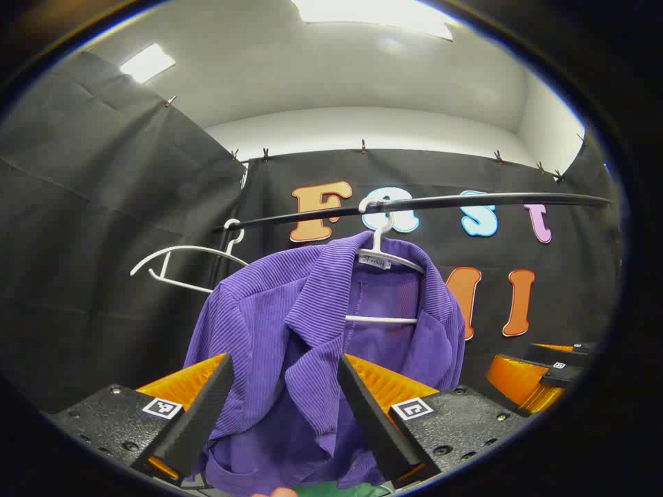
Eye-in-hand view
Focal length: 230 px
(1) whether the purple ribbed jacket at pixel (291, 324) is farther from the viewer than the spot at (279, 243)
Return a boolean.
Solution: False
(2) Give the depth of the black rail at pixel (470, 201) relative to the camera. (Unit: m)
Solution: 0.254m
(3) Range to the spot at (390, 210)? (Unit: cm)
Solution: 30.6cm
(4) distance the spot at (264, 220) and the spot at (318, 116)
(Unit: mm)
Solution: 2303mm
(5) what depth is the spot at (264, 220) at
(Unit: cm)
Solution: 40.8cm
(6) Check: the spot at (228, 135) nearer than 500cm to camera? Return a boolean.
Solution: True
